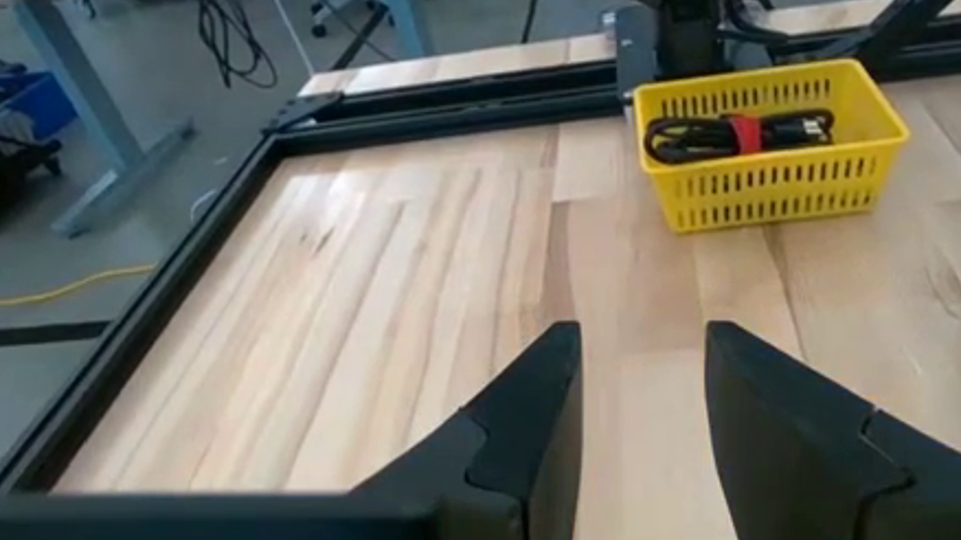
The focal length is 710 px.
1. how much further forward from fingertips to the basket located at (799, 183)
12.1 inches
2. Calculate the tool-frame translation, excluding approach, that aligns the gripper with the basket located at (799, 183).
Right by 4.6 inches, down by 2.3 inches
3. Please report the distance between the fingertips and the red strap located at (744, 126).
13.6 inches
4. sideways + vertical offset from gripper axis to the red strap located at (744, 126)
Right by 3.4 inches, down by 1.2 inches
